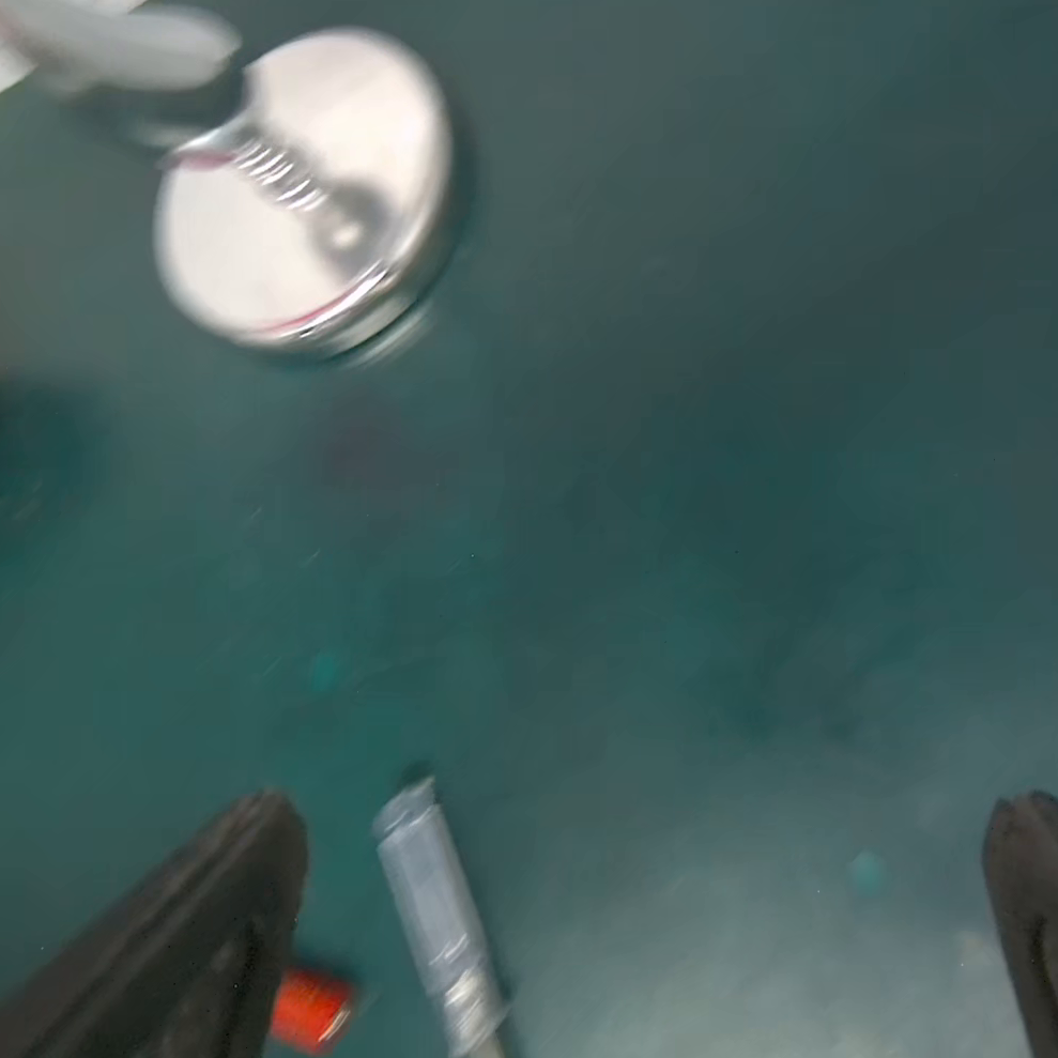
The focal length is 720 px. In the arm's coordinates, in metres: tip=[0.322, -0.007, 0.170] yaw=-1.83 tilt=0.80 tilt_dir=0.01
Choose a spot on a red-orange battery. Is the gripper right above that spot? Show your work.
Red-orange battery: pixel (310, 1015)
Going straight down, the gripper lands at: (757, 741)
Gap right in the picture: about -0.160 m
Gap up in the picture: about -0.090 m
Picture right, in the arm's axes = (cos(yaw), sin(yaw)) = (cos(-1.83), sin(-1.83)) = (-0.256, -0.967)
Picture up, in the arm's axes = (-sin(yaw), cos(yaw)) = (0.967, -0.256)
Move = gap right * picture right + gap up * picture up = -0.160 * (-0.256, -0.967) + (-0.090) * (0.967, -0.256) = (-0.046, 0.178) m
Goal = tip + move = (0.322, -0.007) + (-0.046, 0.178) = (0.276, 0.171) m
Length of the move = sqrt((-0.046)^2 + 0.178^2) = 0.184 m
Lined up (within 0.02 m)? 0.184 >= 0.02, so no
